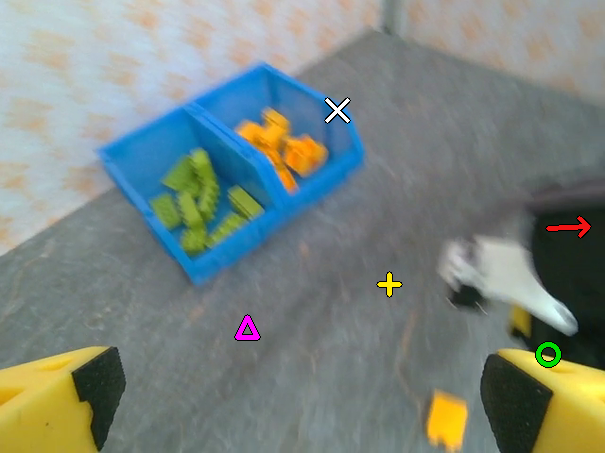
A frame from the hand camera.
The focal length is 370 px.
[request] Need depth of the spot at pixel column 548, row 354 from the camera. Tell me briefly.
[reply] Approximately 217 millimetres.
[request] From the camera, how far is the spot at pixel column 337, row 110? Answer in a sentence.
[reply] It's 521 millimetres away.
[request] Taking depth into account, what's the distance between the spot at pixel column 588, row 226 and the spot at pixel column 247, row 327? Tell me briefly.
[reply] roughly 380 millimetres
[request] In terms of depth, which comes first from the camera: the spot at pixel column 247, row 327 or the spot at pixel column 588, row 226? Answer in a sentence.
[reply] It's the spot at pixel column 588, row 226.
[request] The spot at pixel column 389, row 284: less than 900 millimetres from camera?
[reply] yes
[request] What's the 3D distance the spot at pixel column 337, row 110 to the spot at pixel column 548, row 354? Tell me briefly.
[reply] 398 millimetres
